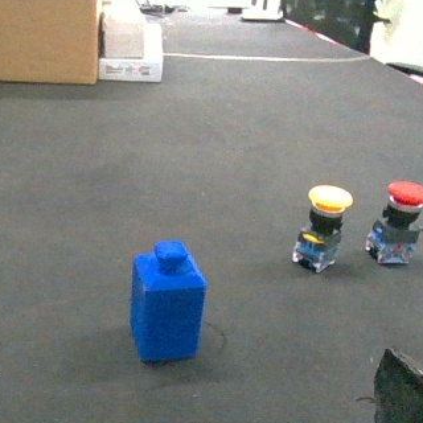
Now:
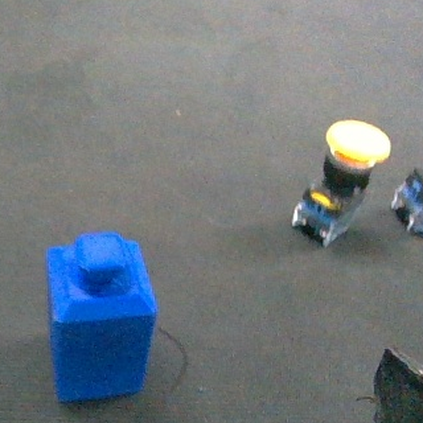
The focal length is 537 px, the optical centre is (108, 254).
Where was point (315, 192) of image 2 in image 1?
[305, 233]
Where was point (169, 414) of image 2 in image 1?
[217, 368]
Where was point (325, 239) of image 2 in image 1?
[317, 268]
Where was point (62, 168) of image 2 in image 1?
[123, 230]
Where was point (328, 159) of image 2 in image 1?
[312, 210]
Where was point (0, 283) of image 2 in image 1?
[91, 298]
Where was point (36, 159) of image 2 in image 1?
[103, 225]
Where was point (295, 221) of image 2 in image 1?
[294, 257]
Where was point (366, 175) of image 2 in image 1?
[340, 218]
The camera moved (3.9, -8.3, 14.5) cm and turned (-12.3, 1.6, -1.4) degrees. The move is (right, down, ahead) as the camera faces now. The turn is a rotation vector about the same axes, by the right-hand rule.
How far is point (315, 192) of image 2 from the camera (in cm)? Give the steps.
In image 1: (305, 233)
Lens distortion: small
With the camera's turn undone = (305, 233) rotated by (12.3, -1.6, 1.4) degrees = (296, 120)
Disparity in y = 120 − 192 = -72 px
Pixels from centre = 120 − 254 = -134 px
Depth = (focal length × move down − pixels from centre × move ahead) / disparity = (537 × (-8.3) − (-134) × 14.5) / (-72) = (-4457.1 − (-1943)) / (-72) = -2514.1 / (-72) = 34.9 cm
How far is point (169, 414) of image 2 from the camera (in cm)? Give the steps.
In image 1: (217, 368)
Lens distortion: small
With the camera's turn undone = (217, 368) rotated by (12.3, -1.6, 1.4) degrees = (198, 253)
Disparity in y = 253 − 414 = -161 px
Pixels from centre = 253 − 254 = -1 px
Depth = (focal length × move down − pixels from centre × move ahead) / disparity = (537 × (-8.3) − (-1) × 14.5) / (-161) = (-4457.1 − (-14.5)) / (-161) = -4442.6 / (-161) = 27.6 cm
